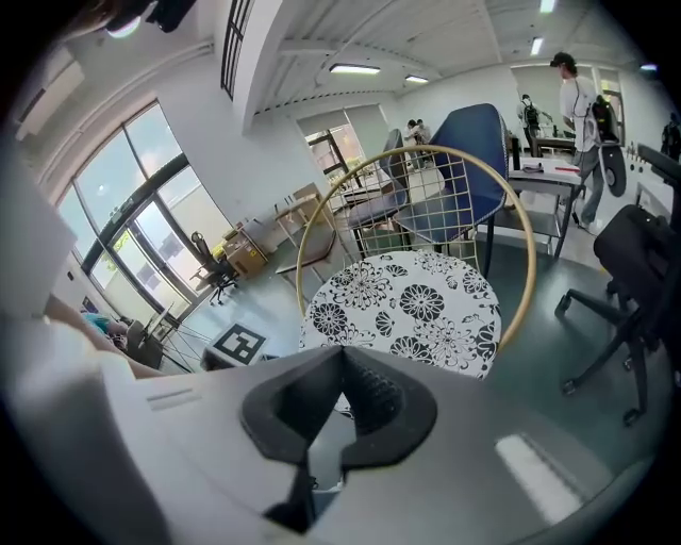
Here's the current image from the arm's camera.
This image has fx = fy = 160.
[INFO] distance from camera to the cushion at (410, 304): 13.2 in.
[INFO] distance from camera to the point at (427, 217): 26.0 in.
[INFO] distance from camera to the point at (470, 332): 8.9 in.
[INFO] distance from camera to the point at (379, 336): 12.5 in.
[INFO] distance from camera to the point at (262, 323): 61.7 in.
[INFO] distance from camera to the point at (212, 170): 87.7 in.
